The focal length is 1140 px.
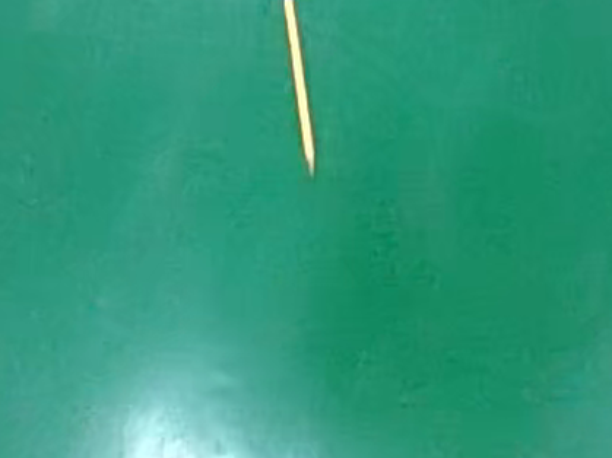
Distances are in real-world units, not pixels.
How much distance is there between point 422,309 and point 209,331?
0.200 meters

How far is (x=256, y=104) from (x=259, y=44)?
0.056 metres

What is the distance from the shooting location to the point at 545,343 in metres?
1.068

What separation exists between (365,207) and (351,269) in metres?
0.058

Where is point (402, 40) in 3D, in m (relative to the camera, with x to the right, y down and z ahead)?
(0.090, -0.177, 1.061)

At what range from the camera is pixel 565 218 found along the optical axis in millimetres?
1074

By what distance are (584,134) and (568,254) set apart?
0.375ft

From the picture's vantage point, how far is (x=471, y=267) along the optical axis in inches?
42.17

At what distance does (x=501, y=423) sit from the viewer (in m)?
1.070

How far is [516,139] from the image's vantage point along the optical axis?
3.519 feet

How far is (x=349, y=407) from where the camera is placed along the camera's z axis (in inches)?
41.55

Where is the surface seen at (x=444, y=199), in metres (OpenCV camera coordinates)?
(0.130, -0.028, 1.067)

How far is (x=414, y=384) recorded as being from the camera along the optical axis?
3.491 feet

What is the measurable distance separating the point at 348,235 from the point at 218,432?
218 mm

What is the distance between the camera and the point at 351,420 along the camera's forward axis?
1.053 metres

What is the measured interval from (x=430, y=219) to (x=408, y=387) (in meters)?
0.157

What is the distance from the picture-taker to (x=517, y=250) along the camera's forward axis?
1.073 metres

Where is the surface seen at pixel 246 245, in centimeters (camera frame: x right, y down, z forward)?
(-5.6, 1.5, 106.7)
